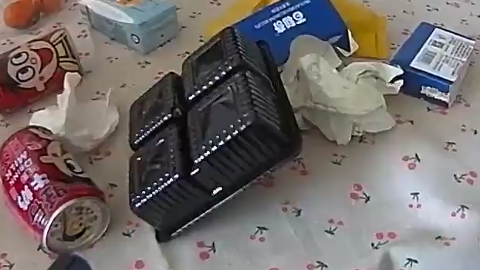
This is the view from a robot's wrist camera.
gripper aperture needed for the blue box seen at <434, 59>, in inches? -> 2.4 in
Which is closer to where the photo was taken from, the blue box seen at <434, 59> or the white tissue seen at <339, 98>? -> the white tissue
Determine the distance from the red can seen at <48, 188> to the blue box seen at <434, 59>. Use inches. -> 12.1 in
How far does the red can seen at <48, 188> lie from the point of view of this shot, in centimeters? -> 25.2 cm
